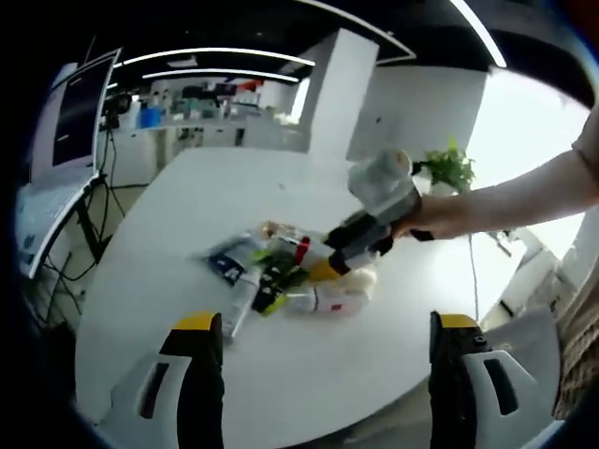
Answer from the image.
For this photo, is the spot at pixel (x=259, y=161) or the spot at pixel (x=476, y=274) closer to the camera?

the spot at pixel (x=476, y=274)

What is the true 3D distance from the spot at pixel (x=476, y=274) to the spot at pixel (x=259, y=161)?

approximately 0.924 m

Along the viewing direction, how far away is the spot at pixel (x=170, y=239)?

approximately 0.295 m

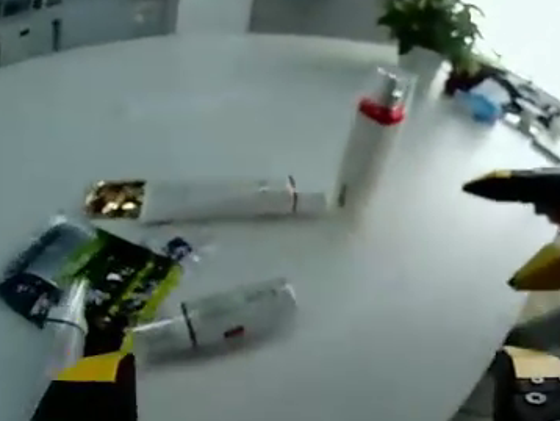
For this photo, is the spot at pixel (x=177, y=107) or the spot at pixel (x=476, y=352) closer to the camera?

the spot at pixel (x=476, y=352)

What is the true 3D distance from the spot at pixel (x=293, y=232) to the spot at pixel (x=513, y=259)?

approximately 0.293 m

Along the viewing direction, how far away is the spot at pixel (x=513, y=259)?

approximately 0.351 m

